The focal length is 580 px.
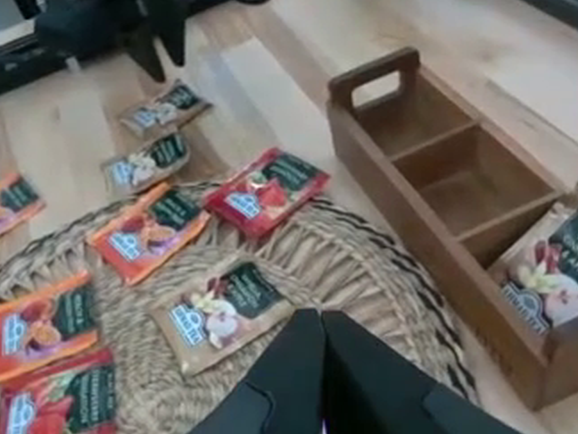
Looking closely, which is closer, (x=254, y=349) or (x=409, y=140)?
(x=254, y=349)

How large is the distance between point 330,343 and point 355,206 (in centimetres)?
32.7

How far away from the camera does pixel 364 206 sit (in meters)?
0.412

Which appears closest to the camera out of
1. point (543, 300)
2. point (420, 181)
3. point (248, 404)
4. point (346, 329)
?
point (248, 404)

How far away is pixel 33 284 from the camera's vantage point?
414 mm

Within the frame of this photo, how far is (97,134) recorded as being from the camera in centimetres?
53.9

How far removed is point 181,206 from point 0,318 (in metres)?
0.148

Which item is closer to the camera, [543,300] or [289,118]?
[543,300]

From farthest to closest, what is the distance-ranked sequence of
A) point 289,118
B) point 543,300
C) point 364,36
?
point 364,36 → point 289,118 → point 543,300

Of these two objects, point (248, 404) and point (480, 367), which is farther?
point (480, 367)

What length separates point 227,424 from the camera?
0.208 feet

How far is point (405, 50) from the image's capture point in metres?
0.418

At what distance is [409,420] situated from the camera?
0.065 metres

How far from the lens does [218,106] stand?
534mm

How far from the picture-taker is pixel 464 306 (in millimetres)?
320

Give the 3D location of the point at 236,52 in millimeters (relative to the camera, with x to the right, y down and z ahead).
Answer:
(-54, -167, 594)

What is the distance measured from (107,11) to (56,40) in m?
0.047

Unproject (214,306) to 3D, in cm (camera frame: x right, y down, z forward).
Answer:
(-4.6, 5.6, 35.9)

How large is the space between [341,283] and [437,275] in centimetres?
5.8

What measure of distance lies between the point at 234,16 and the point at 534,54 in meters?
0.319

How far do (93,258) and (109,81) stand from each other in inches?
10.08

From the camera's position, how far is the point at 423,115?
1.431ft

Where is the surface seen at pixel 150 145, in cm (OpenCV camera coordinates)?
(-12.1, -6.2, 50.6)
